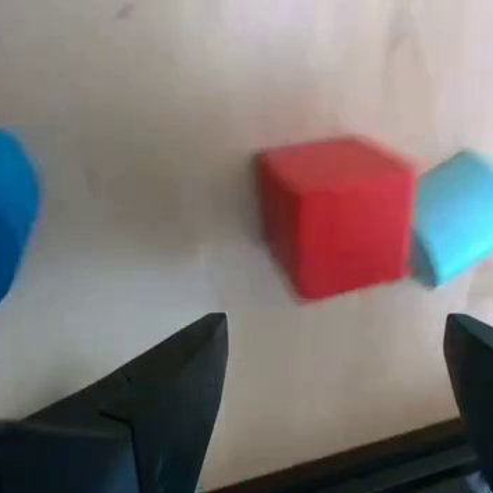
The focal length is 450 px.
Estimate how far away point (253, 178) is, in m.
0.118
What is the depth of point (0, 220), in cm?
7.8
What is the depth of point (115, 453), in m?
0.054
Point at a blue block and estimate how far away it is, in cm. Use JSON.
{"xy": [468, 220], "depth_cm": 13.2}
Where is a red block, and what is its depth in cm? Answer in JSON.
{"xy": [336, 185], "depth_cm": 9.5}
